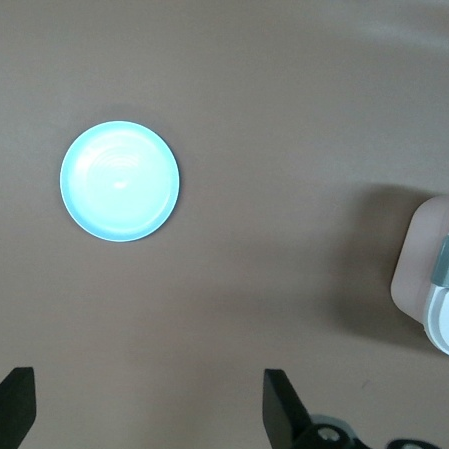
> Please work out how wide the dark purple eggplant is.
I don't see any dark purple eggplant in this image.
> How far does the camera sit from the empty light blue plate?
approx. 609 millimeters
